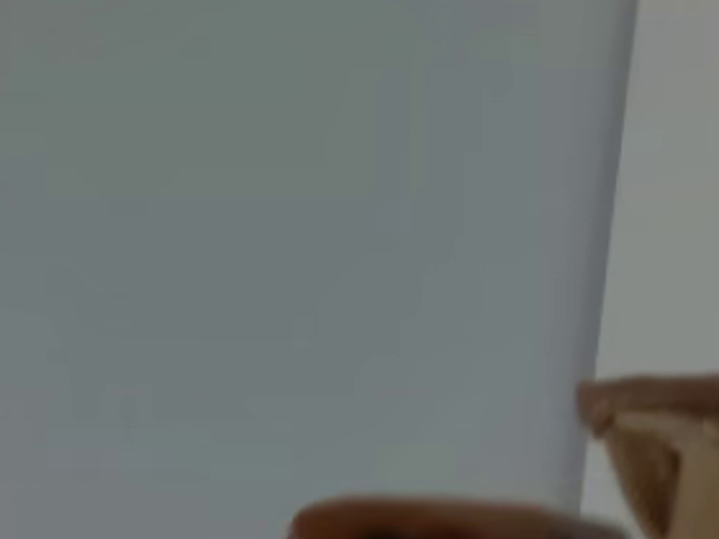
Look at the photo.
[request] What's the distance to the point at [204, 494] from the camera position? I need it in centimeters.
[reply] Estimated at 72 cm.
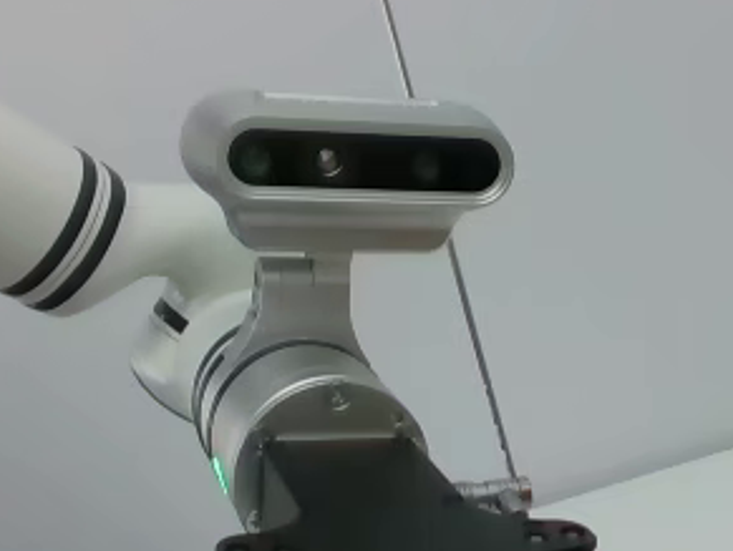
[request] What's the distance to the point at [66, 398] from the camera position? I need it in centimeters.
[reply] Estimated at 83 cm.
